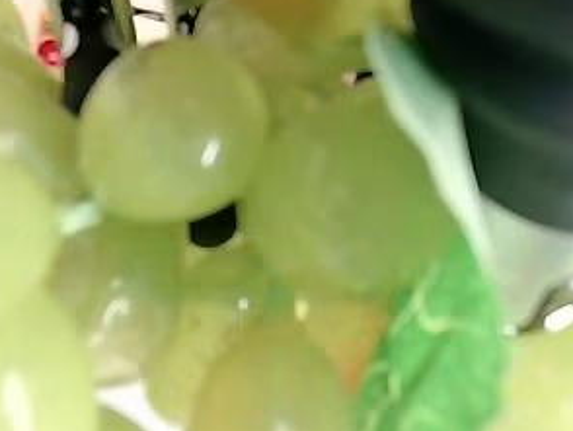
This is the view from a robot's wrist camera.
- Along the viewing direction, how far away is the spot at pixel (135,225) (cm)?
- about 10.2 centimetres
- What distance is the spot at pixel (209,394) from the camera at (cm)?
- about 10.1 centimetres
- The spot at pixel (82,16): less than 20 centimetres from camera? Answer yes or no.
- yes
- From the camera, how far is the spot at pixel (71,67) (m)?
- about 0.120 metres
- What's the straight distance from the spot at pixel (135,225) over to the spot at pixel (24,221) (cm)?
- about 2.9 centimetres
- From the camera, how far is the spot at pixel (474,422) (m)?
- about 0.085 metres
